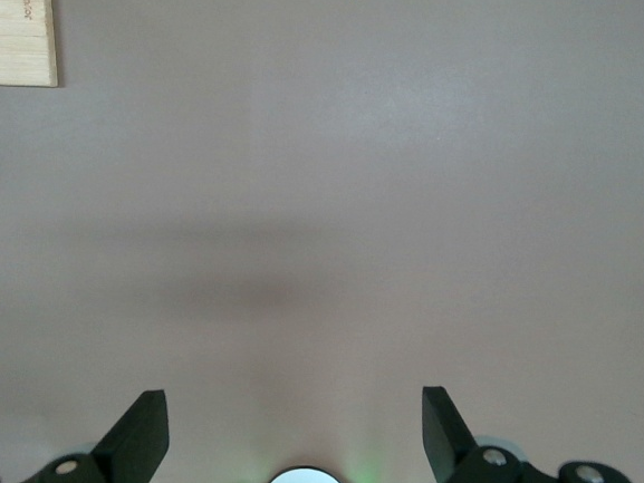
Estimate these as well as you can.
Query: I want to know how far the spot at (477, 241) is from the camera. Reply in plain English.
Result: About 637 mm from the camera.
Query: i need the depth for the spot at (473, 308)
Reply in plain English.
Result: About 659 mm from the camera.
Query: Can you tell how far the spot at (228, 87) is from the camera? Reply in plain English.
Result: I'd estimate 602 mm.
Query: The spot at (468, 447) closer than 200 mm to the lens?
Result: yes
